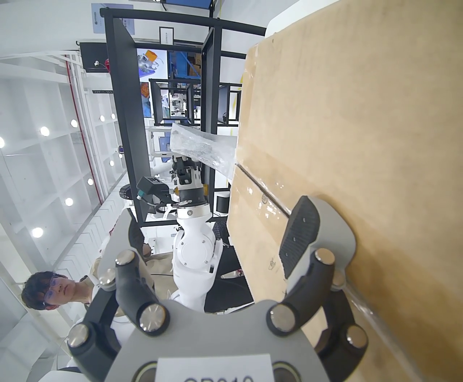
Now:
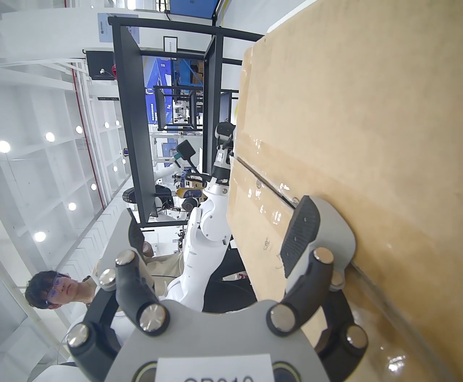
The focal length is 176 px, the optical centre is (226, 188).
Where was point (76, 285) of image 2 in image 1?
[74, 285]
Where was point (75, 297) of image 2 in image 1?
[72, 297]
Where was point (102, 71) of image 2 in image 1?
[96, 63]
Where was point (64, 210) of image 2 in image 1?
[61, 205]
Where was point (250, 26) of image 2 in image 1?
[248, 17]
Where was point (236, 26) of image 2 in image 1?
[234, 17]
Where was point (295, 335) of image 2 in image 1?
on the gripper
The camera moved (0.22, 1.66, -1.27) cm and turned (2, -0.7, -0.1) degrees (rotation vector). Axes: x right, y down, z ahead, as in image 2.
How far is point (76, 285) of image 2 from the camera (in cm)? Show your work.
Same point in image 1: (74, 285)
Lens distortion: too large to triangulate
Depth by eye ≈ 87.8 cm
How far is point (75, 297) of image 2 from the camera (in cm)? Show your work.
Same point in image 1: (72, 297)
Lens distortion: too large to triangulate
Depth by eye ≈ 85.9 cm
